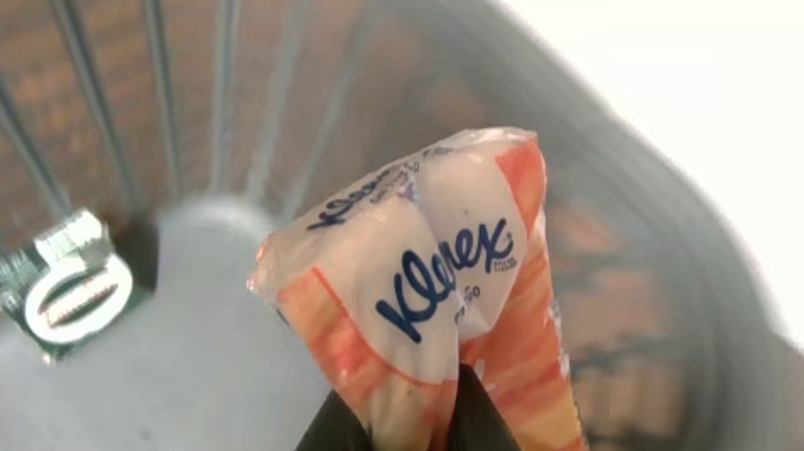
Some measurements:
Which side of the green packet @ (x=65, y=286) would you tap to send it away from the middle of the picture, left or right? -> right
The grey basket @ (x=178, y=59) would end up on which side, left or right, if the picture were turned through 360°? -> left
